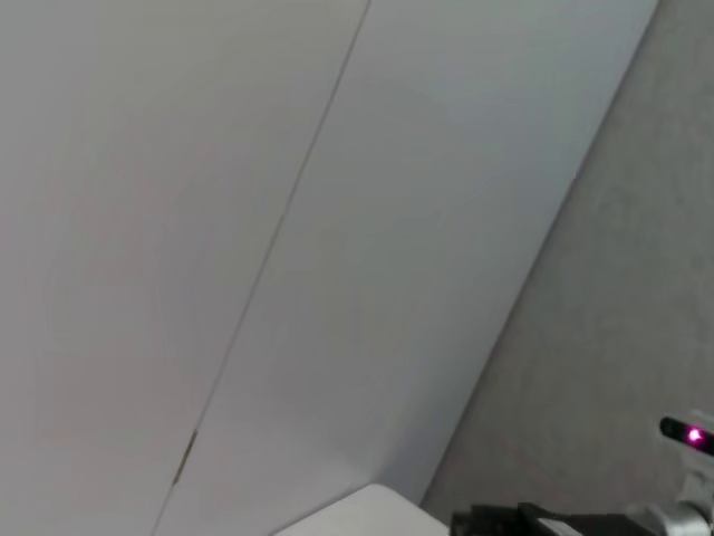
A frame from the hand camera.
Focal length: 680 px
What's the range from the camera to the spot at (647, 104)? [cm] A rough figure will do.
About 113 centimeters.
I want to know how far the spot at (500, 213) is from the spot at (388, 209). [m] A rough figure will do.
About 0.33 meters.
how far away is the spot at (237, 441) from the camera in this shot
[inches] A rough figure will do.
About 23 inches.
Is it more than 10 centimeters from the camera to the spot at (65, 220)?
Yes.
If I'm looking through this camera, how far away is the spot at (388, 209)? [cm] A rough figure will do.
About 63 centimeters.
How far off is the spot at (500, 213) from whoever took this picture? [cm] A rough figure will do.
About 92 centimeters.
